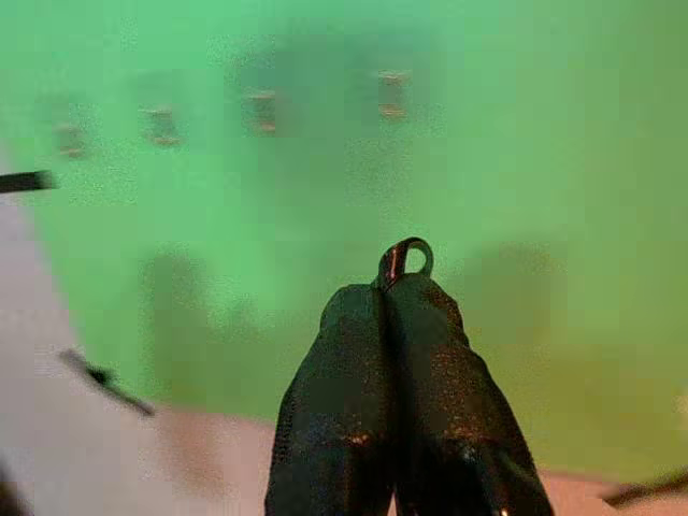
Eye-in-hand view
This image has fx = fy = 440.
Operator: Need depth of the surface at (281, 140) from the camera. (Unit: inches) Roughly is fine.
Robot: 12 inches from the camera.
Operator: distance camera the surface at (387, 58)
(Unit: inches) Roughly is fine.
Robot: Around 10 inches.
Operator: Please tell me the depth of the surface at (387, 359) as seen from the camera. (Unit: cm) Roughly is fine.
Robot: 7 centimetres from the camera.
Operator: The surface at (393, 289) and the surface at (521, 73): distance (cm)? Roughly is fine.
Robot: Approximately 20 centimetres.
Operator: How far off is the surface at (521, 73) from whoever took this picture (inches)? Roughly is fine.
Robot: Around 9 inches.
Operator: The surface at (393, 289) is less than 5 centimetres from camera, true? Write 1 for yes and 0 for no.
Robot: 0
